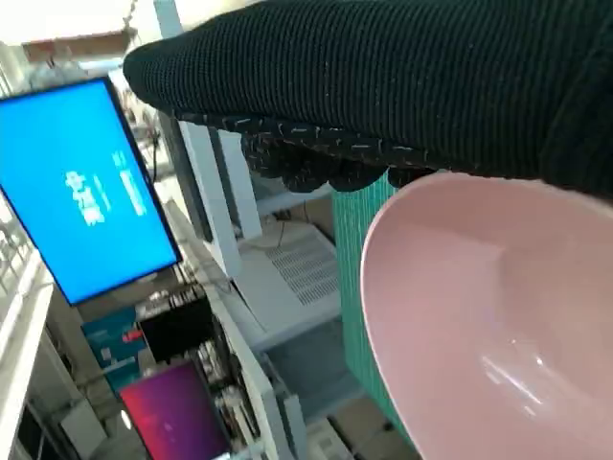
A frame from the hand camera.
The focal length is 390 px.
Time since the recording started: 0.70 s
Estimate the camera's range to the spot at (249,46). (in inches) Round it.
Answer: 3
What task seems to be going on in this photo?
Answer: A gloved hand or gripper seems to be handling a bowl in a cluttered workspace.
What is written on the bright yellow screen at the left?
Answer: The screen is blue, not yellow.
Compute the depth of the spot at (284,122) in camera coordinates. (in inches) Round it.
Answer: 3
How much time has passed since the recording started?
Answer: 0.70 s
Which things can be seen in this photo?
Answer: A black ribbed glove, a pink bowl, a green surface, a blue screen, a screen with red and purple colours, and cluttered desks are in view.
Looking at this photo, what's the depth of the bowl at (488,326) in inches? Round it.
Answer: 7
